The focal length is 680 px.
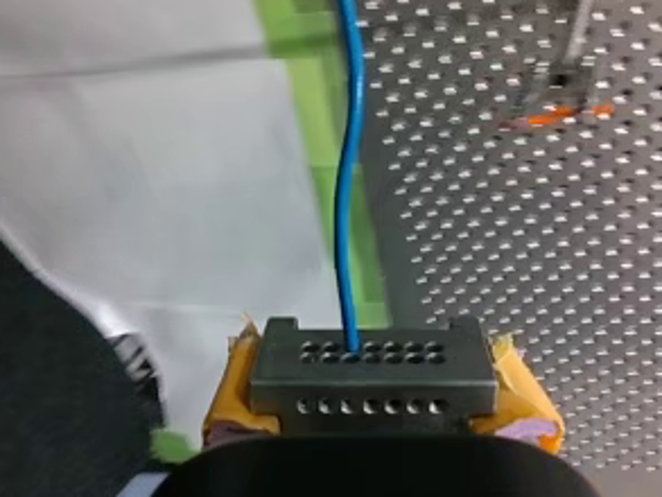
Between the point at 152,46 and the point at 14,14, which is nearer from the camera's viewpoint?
the point at 152,46

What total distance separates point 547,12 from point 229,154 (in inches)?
10.05

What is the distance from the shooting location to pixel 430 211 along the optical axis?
494 mm

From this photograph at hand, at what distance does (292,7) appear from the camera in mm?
445

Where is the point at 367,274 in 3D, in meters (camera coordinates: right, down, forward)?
(0.029, 0.021, 0.546)

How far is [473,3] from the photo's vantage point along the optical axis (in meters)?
0.404

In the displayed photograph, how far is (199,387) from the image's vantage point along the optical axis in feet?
2.389

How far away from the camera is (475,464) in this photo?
0.259 ft

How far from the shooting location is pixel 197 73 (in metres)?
0.501

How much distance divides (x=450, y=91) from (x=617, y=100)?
102 mm

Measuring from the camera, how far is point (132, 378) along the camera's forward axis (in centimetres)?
76.9

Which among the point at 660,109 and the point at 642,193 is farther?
the point at 642,193

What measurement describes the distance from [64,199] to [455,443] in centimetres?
61.3

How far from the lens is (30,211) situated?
65.9 centimetres

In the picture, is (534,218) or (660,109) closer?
(660,109)

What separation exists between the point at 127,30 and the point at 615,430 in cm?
49.0

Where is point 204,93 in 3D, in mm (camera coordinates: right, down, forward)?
(-93, -114, 509)
